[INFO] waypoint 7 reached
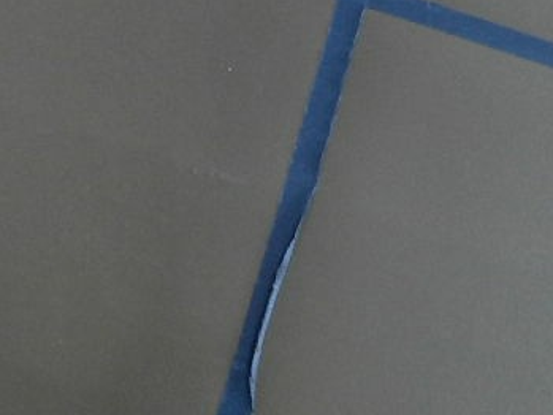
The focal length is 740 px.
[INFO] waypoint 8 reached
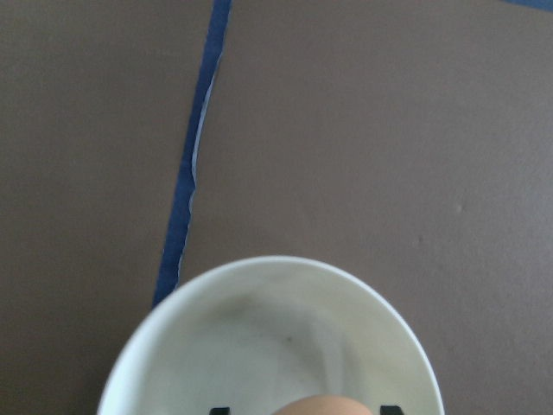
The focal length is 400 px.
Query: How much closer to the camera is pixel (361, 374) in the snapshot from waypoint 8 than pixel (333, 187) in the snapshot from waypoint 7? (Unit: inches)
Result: 1.4
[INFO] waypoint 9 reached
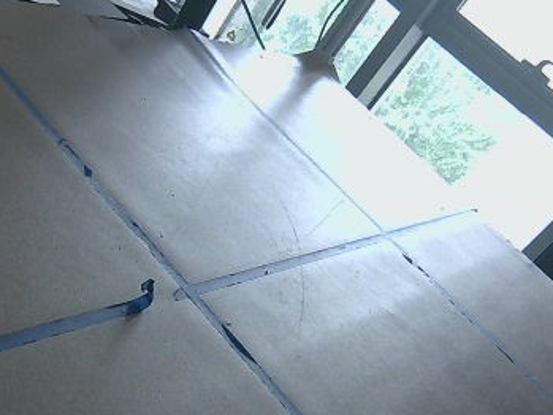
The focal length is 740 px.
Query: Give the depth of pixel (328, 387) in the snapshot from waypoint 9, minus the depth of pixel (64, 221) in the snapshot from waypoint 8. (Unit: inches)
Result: 13.5
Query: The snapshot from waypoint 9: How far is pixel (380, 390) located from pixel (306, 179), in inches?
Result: 13.5
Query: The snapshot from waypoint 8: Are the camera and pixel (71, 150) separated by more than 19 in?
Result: Nope
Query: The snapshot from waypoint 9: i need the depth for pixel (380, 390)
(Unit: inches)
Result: 24.2
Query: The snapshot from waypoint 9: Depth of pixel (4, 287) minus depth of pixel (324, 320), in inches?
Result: -8.4
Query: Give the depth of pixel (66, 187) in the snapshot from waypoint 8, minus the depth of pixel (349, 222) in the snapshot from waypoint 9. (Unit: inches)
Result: -25.5
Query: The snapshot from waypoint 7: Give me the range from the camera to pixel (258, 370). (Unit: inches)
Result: 8.6
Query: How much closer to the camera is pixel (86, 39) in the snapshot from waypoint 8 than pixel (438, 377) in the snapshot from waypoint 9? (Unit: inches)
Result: 17.8
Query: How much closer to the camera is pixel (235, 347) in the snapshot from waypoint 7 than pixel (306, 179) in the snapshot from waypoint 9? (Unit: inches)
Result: 26.7
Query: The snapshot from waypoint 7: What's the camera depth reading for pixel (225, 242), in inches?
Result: 9.0
